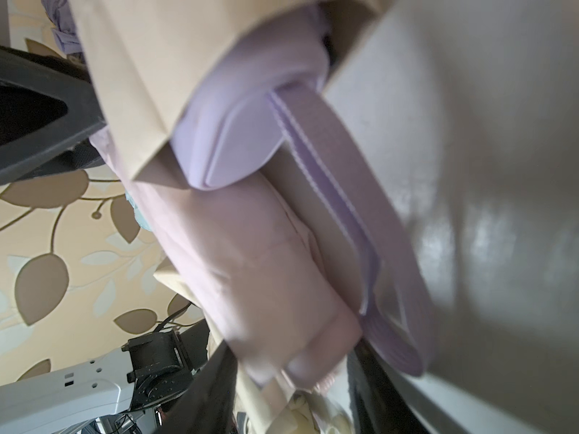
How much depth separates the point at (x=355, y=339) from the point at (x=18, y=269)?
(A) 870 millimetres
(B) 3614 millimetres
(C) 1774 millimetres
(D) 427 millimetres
D
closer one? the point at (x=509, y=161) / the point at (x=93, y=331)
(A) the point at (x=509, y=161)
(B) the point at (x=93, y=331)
A
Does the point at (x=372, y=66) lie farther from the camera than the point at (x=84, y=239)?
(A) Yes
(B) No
B
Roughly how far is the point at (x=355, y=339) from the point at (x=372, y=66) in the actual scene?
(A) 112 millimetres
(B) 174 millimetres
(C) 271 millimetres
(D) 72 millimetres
D
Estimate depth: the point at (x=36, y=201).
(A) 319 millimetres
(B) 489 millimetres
B
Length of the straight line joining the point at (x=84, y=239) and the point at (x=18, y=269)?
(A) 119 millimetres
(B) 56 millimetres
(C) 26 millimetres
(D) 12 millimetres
A
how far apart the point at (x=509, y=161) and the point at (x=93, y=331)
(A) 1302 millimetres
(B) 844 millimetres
B
